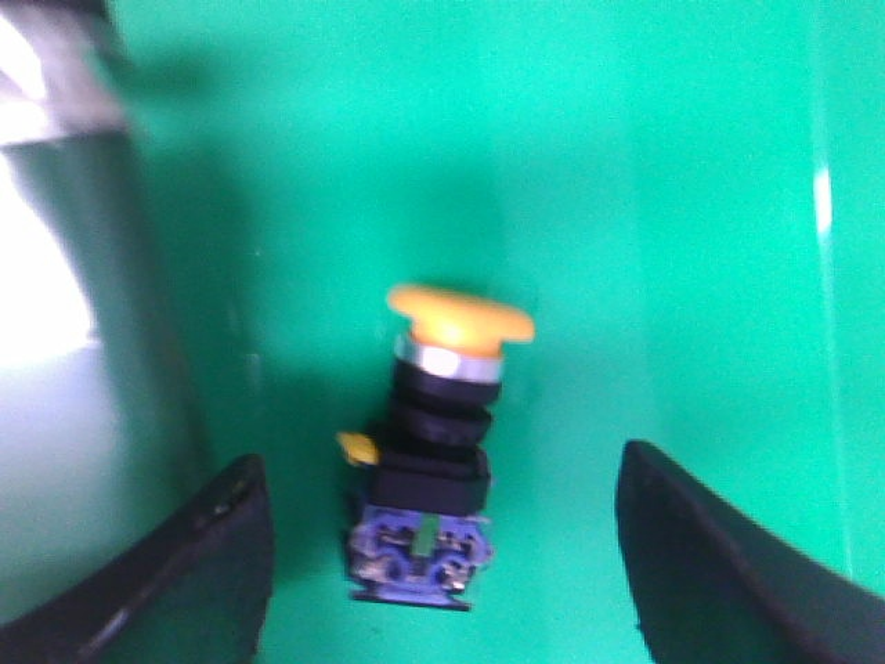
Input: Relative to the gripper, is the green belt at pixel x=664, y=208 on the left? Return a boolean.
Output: false
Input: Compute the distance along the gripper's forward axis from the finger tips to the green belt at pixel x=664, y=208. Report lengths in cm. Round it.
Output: About 11 cm, forward only.
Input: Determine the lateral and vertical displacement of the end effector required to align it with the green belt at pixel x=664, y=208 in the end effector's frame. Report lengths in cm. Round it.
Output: Move the gripper 7 cm to the right and 3 cm up.
